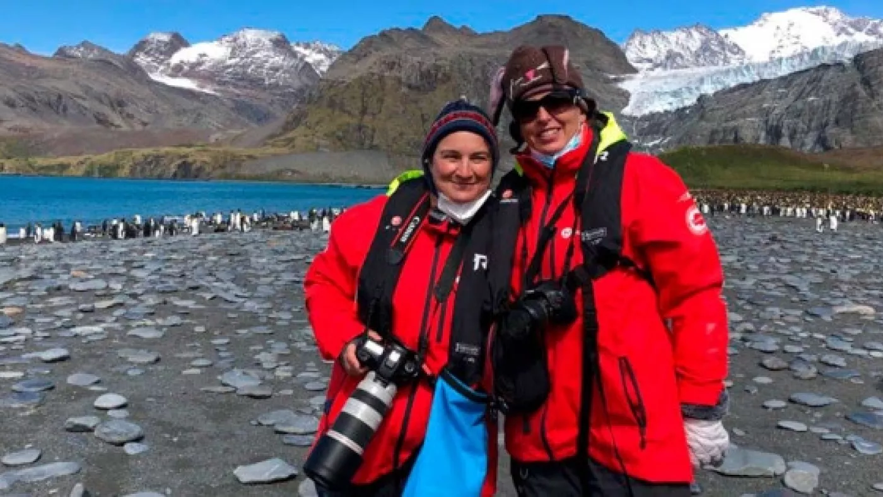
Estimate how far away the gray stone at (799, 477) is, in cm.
561.3
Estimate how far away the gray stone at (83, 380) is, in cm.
768.4
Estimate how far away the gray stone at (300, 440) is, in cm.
640.6
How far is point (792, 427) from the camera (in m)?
6.980
